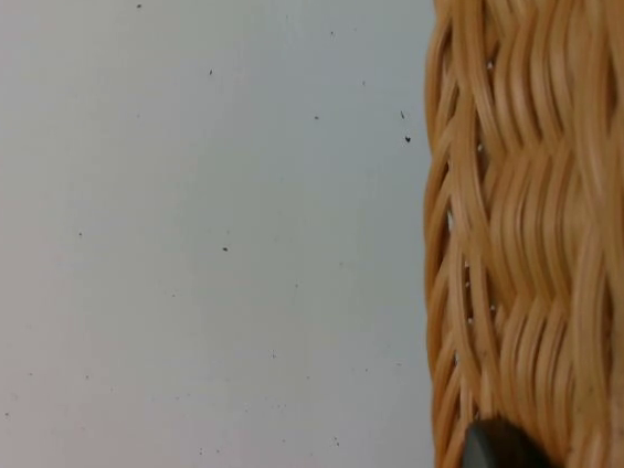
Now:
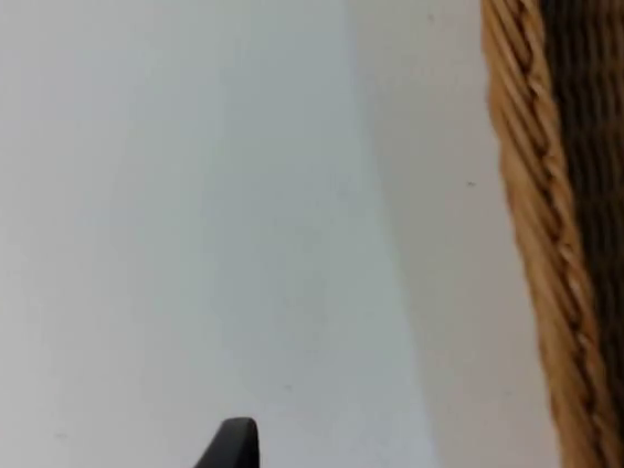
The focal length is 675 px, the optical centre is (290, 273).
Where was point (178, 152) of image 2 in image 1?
out of view
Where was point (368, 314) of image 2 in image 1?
[72, 384]
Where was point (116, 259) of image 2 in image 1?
out of view
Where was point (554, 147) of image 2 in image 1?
moved
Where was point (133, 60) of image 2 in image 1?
out of view
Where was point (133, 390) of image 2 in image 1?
out of view
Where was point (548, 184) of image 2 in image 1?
moved
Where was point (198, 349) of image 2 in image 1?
out of view
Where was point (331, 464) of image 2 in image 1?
out of view
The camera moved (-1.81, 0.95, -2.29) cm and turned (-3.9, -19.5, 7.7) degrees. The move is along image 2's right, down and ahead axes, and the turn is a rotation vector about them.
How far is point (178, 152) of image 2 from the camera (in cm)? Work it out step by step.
In image 1: out of view, so can't triangulate
Depth ≈ 25.1 cm
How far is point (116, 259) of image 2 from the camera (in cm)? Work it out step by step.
In image 1: out of view, so can't triangulate
Depth ≈ 25.0 cm
